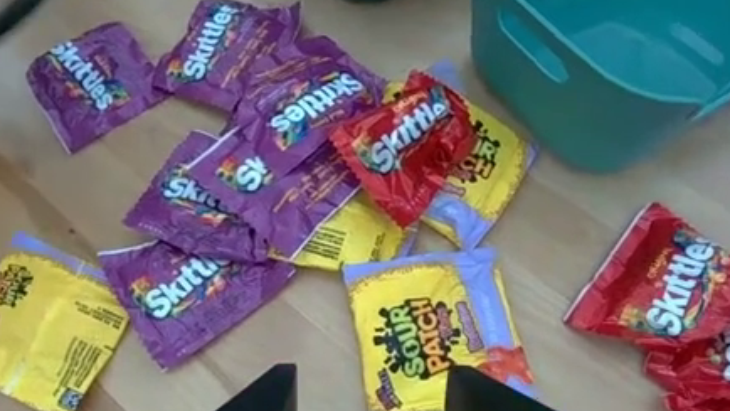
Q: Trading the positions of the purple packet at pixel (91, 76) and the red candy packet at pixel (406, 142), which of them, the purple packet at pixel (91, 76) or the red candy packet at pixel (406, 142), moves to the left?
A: the red candy packet
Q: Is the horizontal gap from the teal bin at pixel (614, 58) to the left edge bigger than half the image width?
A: yes
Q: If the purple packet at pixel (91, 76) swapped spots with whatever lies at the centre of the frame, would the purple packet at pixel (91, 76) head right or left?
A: right
